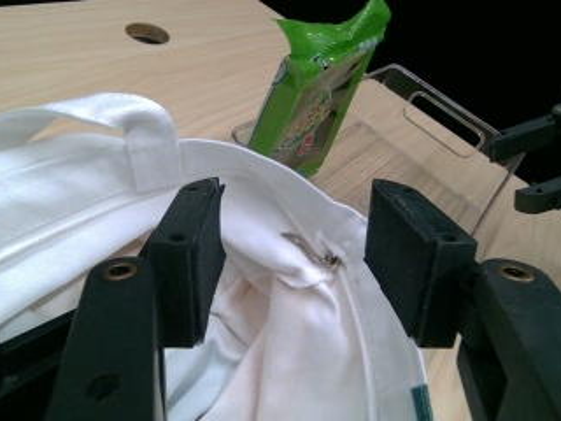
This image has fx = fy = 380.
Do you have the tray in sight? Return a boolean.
True
